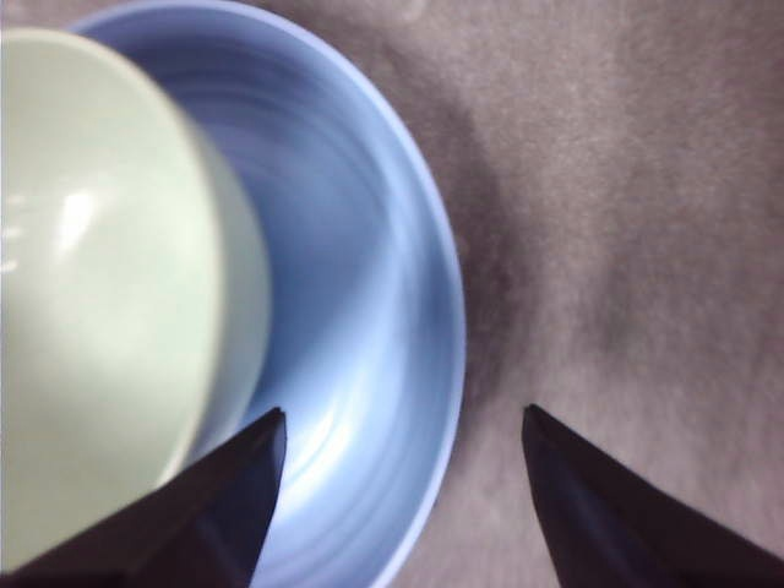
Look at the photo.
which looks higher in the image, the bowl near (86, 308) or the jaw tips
the bowl near (86, 308)
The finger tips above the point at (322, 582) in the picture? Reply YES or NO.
YES
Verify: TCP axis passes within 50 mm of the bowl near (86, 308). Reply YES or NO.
NO
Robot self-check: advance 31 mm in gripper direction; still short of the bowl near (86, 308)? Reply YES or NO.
YES
